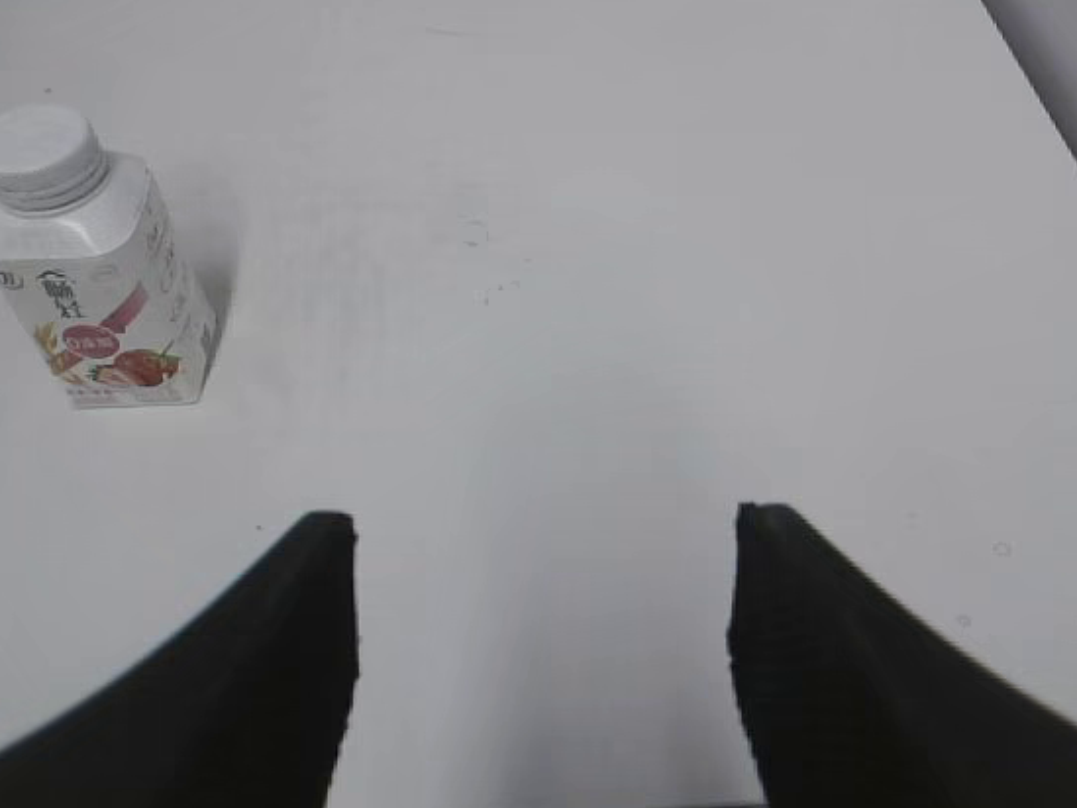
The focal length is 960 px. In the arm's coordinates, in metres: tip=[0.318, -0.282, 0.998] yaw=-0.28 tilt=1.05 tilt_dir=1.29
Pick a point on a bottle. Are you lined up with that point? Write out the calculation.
Bottle: at (97, 289)
Spot straight below the gripper: below the picture
Offset right in the picture ~ -0.163 m
Offset up in the picture ~ 0.191 m
Picture right, in the arm's axes = (cos(yaw), sin(yaw)) = (cos(-0.28), sin(-0.28)) = (0.961, -0.276)
Picture up, in the arm's axes = (-sin(yaw), cos(yaw)) = (0.276, 0.961)
Move = offset right * picture right + offset up * picture up = -0.163 * (0.961, -0.276) + 0.191 * (0.276, 0.961) = (-0.104, 0.229) m
Target = tip + move = (0.318, -0.282) + (-0.104, 0.229) = (0.214, -0.053) m
Distance to move = sqrt((-0.104)**2 + 0.229**2) = 0.252 m
Lined up (within 0.02 m)? 0.252 >= 0.02, so no
